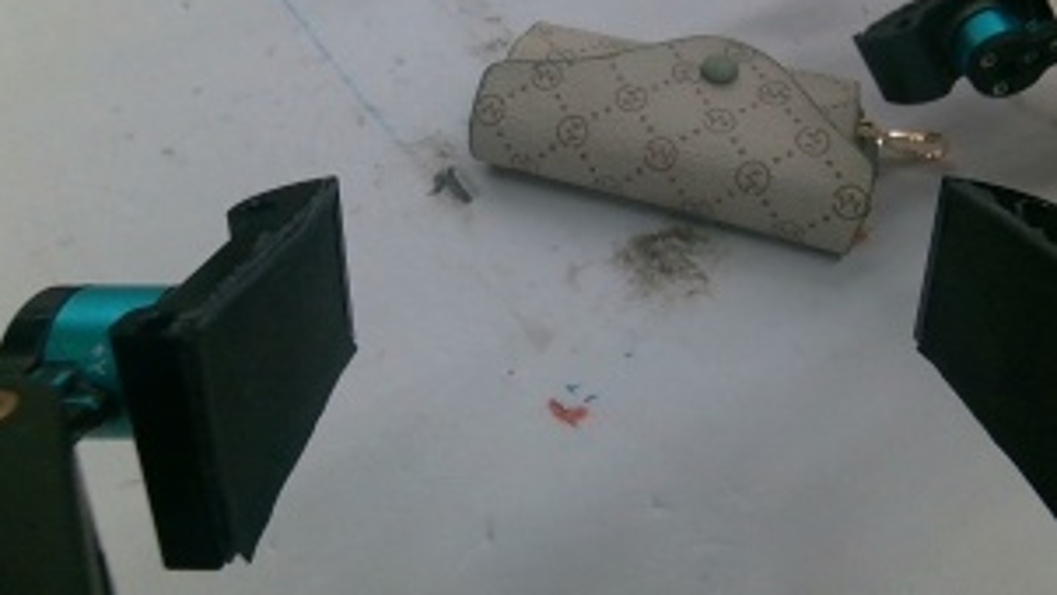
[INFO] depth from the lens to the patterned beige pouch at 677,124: 0.201 meters
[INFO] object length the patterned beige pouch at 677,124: 0.106 meters
